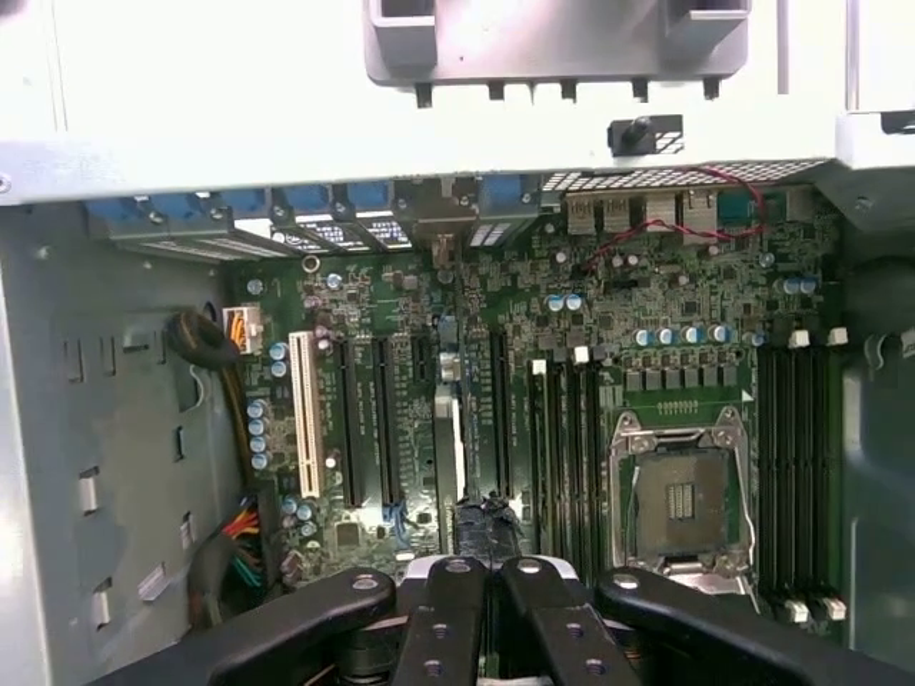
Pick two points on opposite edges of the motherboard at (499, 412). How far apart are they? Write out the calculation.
Actual span ≈ 31.6 cm
Edge pixels: (249, 418), (837, 405)
Span in the image = sqrt((837 - 249)^2 + (418 - 405)^2) = 588 px
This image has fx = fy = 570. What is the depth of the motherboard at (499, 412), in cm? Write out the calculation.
Depth = focal length * actual span / span in the image = 570 * 31.6 / 588 = 30.6 cm
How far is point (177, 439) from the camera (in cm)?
24.1
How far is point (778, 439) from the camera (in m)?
0.304
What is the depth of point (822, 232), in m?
0.297
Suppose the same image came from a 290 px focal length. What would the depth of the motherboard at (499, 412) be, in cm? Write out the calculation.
Depth = focal length * actual span / span in the image = 290 * 31.6 / 588 = 15.6 cm
